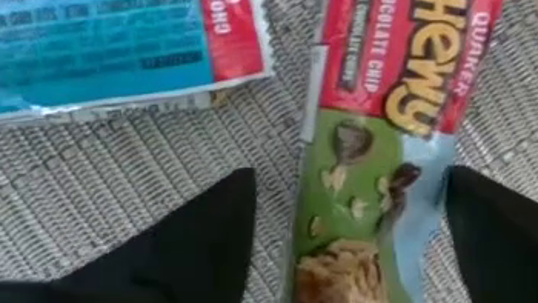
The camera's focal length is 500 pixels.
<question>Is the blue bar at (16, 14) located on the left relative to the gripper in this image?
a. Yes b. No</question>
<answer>a.</answer>
